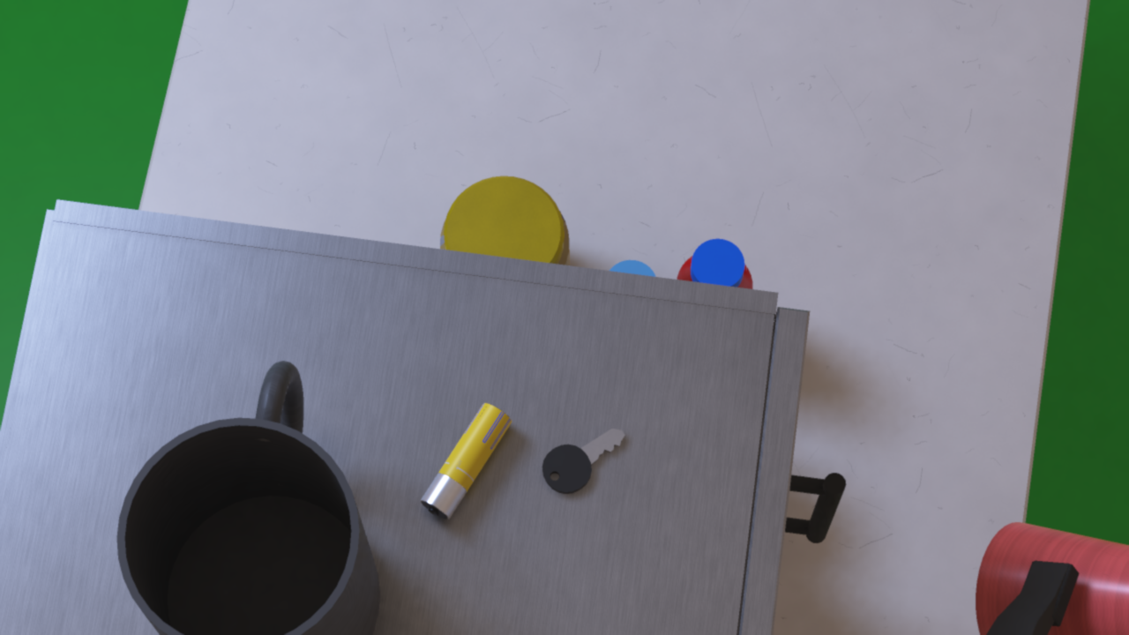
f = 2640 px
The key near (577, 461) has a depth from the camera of one hundred eleven centimetres.
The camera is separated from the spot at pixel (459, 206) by one hundred fifty-two centimetres.
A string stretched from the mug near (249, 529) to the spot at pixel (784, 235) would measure sixty centimetres.
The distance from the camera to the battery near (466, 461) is one hundred ten centimetres.
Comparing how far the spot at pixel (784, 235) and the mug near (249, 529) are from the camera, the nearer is the mug near (249, 529).
